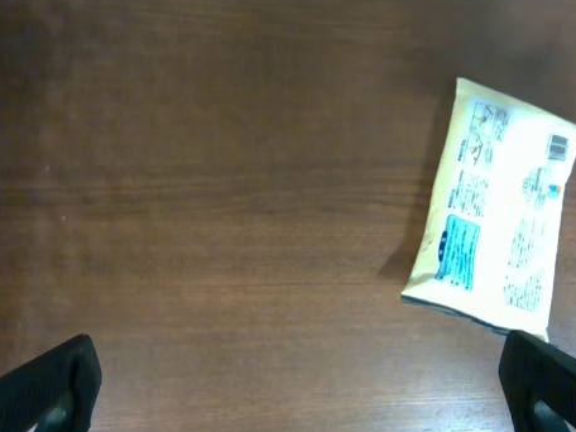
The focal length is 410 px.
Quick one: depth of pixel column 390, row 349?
Approximately 0.360 meters
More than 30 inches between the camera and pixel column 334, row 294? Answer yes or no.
No
